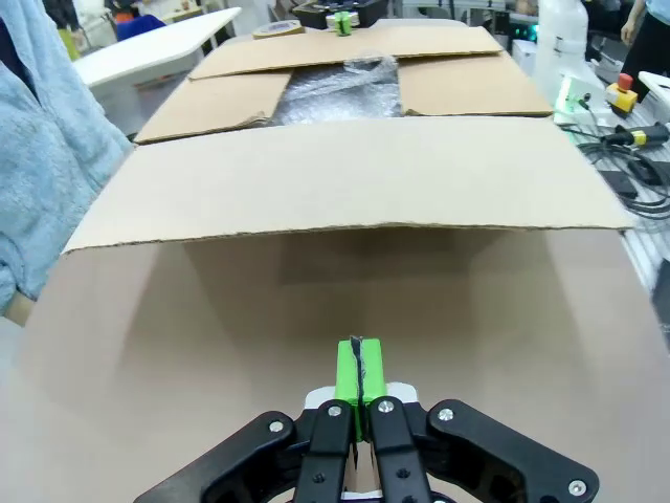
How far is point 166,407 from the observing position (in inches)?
9.53

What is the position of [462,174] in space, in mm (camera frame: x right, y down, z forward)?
(73, -46, 202)

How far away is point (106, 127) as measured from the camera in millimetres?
517

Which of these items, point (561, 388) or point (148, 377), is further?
point (148, 377)

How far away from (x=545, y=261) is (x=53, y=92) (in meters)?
0.646

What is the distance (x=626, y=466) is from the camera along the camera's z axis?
0.542 feet

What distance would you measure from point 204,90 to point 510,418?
0.388m

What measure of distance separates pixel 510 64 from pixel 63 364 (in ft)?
1.681

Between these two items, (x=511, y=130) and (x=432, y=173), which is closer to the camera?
(x=432, y=173)

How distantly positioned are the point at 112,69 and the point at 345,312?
3.895 feet

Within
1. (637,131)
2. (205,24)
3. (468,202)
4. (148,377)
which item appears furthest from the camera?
(205,24)

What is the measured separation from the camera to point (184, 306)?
300 millimetres

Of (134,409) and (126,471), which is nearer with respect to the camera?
(126,471)

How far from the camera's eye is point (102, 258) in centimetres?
35.3

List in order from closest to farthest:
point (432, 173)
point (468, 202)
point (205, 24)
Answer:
1. point (468, 202)
2. point (432, 173)
3. point (205, 24)

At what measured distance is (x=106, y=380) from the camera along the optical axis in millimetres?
259

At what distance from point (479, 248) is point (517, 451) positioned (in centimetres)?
23.9

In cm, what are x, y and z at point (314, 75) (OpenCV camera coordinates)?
(-1.8, -17.8, 34.6)

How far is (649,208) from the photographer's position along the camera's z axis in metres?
0.461

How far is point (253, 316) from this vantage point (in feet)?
0.939

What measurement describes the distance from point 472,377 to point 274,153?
0.647 ft

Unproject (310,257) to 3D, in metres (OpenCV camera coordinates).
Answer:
(-0.019, 0.001, 0.319)

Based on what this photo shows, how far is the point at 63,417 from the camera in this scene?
9.31 inches
